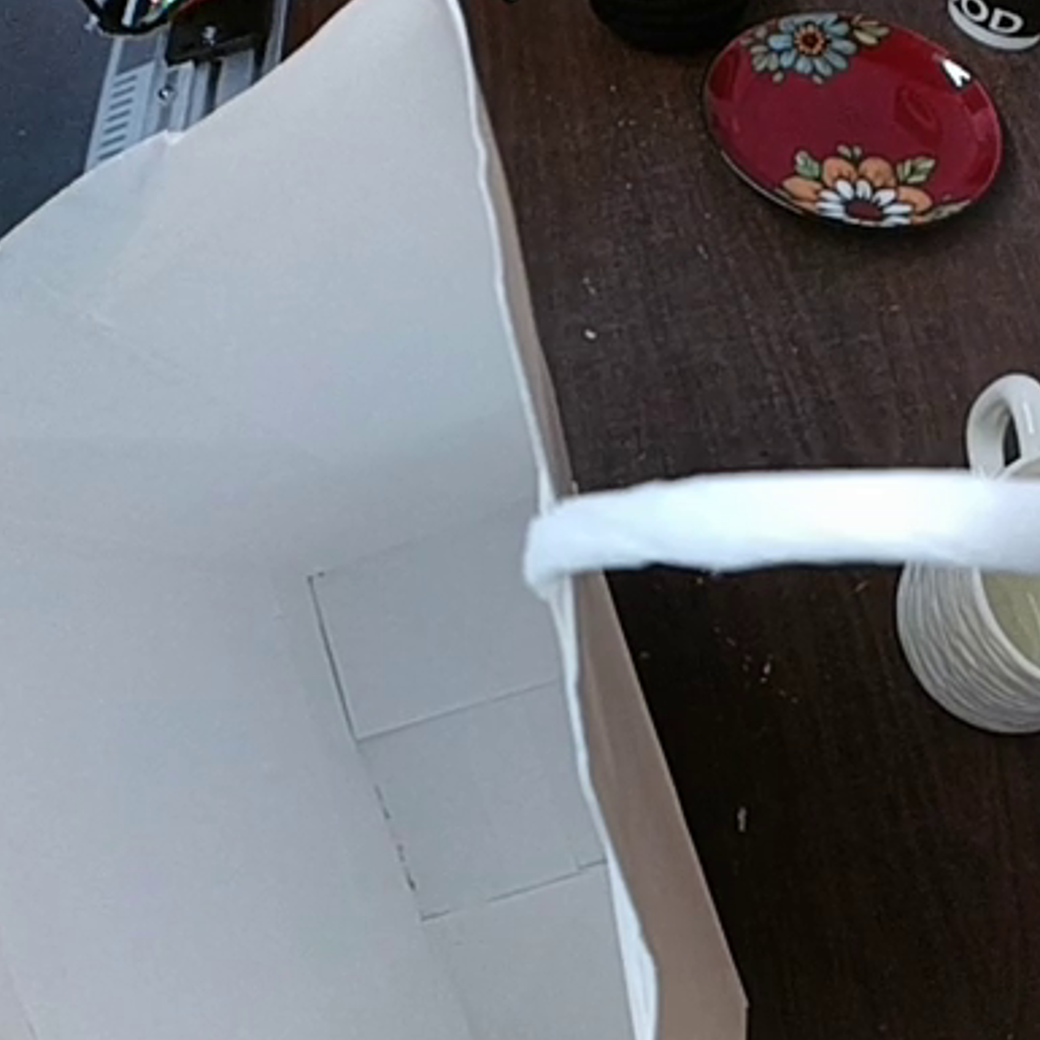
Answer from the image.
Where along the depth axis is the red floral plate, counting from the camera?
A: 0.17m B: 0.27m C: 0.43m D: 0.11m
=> C: 0.43m
